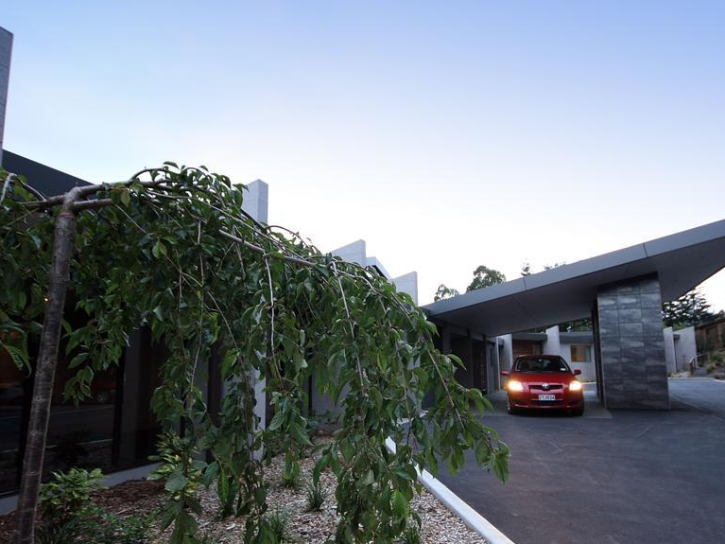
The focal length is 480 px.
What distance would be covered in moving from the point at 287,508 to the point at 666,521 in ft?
11.5

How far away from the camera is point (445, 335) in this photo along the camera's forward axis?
1585 cm

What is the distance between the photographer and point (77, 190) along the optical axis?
2.00 metres

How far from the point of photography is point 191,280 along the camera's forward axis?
2033 millimetres

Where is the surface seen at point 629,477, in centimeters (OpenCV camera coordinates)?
(333, 257, 599)

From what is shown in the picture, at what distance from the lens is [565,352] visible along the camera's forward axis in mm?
34296

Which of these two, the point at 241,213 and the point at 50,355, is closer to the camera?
the point at 50,355

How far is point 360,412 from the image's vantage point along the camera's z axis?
153 cm

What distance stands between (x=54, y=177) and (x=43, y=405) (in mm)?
3519

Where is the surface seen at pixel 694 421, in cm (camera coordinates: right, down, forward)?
(739, 333, 1069)

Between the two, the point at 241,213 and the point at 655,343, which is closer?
the point at 241,213

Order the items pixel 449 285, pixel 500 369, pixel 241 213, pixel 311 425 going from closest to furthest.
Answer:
pixel 311 425 < pixel 241 213 < pixel 500 369 < pixel 449 285

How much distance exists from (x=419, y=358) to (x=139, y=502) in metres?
4.51

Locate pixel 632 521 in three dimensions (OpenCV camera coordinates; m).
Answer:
(2.47, 2.28, 4.38)

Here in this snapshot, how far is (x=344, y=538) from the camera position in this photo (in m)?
1.48

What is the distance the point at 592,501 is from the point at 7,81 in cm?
655

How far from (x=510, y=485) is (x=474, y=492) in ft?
1.90

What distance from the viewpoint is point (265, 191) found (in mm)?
7417

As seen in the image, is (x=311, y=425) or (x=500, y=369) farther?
(x=500, y=369)

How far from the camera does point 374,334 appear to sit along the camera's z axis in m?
1.88

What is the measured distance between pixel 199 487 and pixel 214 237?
4.33 m

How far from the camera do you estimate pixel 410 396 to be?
1.71 metres

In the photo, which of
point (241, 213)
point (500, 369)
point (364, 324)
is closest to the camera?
point (364, 324)
